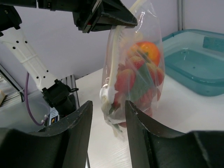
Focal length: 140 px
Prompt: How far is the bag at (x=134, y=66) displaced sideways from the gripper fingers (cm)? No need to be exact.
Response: It's 4 centimetres right.

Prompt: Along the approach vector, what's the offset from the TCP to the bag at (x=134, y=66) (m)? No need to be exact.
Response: The bag at (x=134, y=66) is 0.08 metres ahead.

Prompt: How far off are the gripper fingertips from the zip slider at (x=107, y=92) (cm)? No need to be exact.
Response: roughly 3 centimetres

